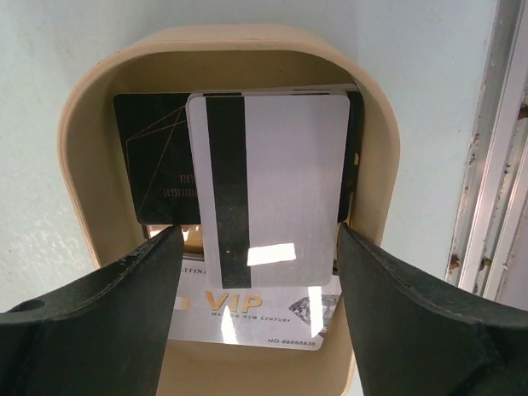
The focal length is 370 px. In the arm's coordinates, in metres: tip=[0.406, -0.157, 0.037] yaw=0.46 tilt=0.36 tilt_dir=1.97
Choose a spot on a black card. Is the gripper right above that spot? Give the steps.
Black card: at (149, 113)
Going straight down, the gripper lands at: (258, 232)
Error right in the picture ≈ -0.037 m
Error up in the picture ≈ 0.050 m
Picture right, in the arm's axes = (cos(yaw), sin(yaw)) = (cos(0.46), sin(0.46)) = (0.896, 0.444)
Picture up, in the arm's axes = (-sin(yaw), cos(yaw)) = (-0.444, 0.896)
Move = error right * picture right + error up * picture up = -0.037 * (0.896, 0.444) + 0.050 * (-0.444, 0.896) = (-0.055, 0.028) m
New position = tip + move = (0.406, -0.157) + (-0.055, 0.028) = (0.351, -0.129) m
Distance to move = sqrt((-0.055)^2 + 0.028^2) = 0.062 m
Lined up (within 0.02 m)? 0.062 >= 0.02, so no
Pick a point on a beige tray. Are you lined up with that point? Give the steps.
Beige tray: at (177, 65)
Going straight down, the gripper lands at: (258, 232)
Error right in the picture ≈ -0.028 m
Error up in the picture ≈ 0.063 m
Picture right, in the arm's axes = (cos(yaw), sin(yaw)) = (cos(0.46), sin(0.46)) = (0.896, 0.444)
Picture up, in the arm's axes = (-sin(yaw), cos(yaw)) = (-0.444, 0.896)
Move = error right * picture right + error up * picture up = -0.028 * (0.896, 0.444) + 0.063 * (-0.444, 0.896) = (-0.053, 0.044) m
New position = tip + move = (0.406, -0.157) + (-0.053, 0.044) = (0.353, -0.113) m
Distance to move = sqrt((-0.053)^2 + 0.044^2) = 0.069 m
Lined up (within 0.02 m)? 0.069 >= 0.02, so no
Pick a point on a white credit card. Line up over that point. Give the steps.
White credit card: at (268, 137)
Going straight down, the gripper lands at: (258, 232)
Error right in the picture ≈ 0.003 m
Error up in the picture ≈ 0.041 m
Picture right, in the arm's axes = (cos(yaw), sin(yaw)) = (cos(0.46), sin(0.46)) = (0.896, 0.444)
Picture up, in the arm's axes = (-sin(yaw), cos(yaw)) = (-0.444, 0.896)
Move = error right * picture right + error up * picture up = 0.003 * (0.896, 0.444) + 0.041 * (-0.444, 0.896) = (-0.016, 0.038) m
New position = tip + move = (0.406, -0.157) + (-0.016, 0.038) = (0.390, -0.119) m
Distance to move = sqrt((-0.016)^2 + 0.038^2) = 0.041 m
Lined up before the move (within 0.02 m)? 0.041 >= 0.02, so no
